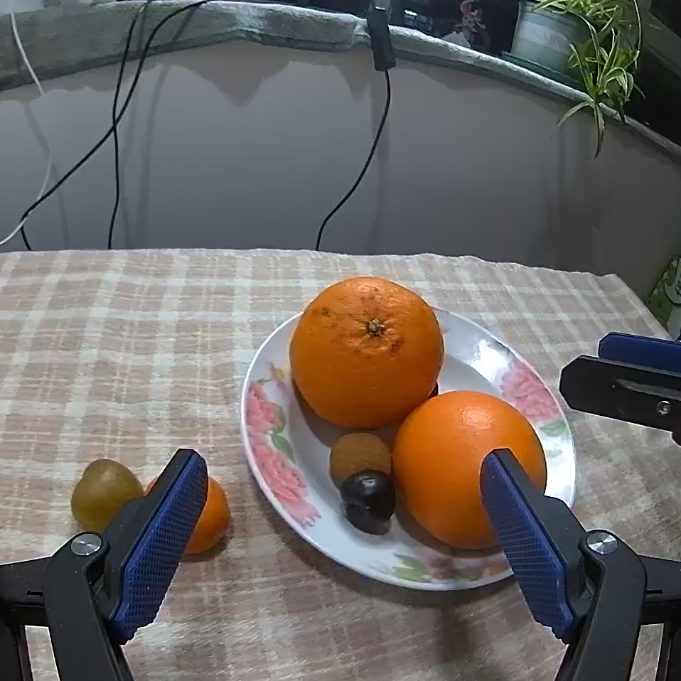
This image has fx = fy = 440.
Question: To tow the small orange at [445, 438] further from the centre of the photo, which side of it should the rope be tied to, left or right?
Answer: right

Question: Between the small orange at [445, 438] and the image centre, which has the smaller pixel x-coordinate, the object or the centre?
Answer: the centre

